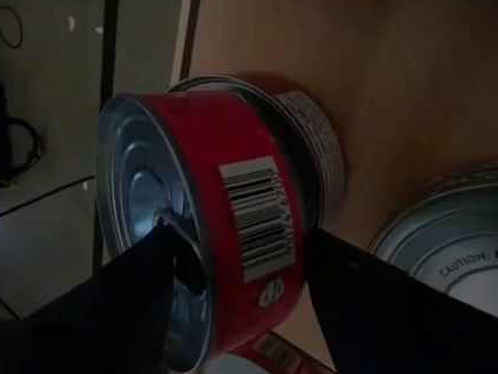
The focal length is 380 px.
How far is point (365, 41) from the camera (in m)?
0.132
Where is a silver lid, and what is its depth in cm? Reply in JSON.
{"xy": [146, 189], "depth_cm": 11.6}
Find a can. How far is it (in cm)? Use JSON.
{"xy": [192, 171], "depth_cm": 8.9}
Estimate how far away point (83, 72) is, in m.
1.574
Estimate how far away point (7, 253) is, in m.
2.556
